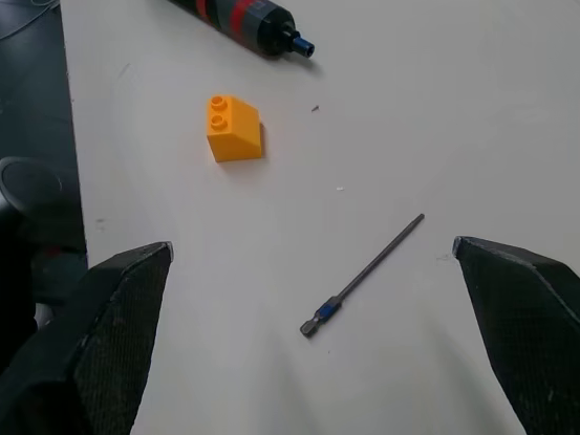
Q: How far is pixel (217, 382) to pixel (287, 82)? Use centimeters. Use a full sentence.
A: Taking depth into account, pixel (217, 382) and pixel (287, 82) are 20.1 centimetres apart.
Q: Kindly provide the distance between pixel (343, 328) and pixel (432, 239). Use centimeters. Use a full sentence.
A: The distance of pixel (343, 328) from pixel (432, 239) is about 7.1 centimetres.
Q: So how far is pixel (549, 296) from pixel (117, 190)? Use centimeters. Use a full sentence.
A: In the real scene, pixel (549, 296) and pixel (117, 190) are separated by 24.2 centimetres, point to point.
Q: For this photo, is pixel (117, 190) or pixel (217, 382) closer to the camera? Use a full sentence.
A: Between pixel (117, 190) and pixel (217, 382), the lens is nearest to pixel (217, 382).
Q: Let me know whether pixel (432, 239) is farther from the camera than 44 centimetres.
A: Nope
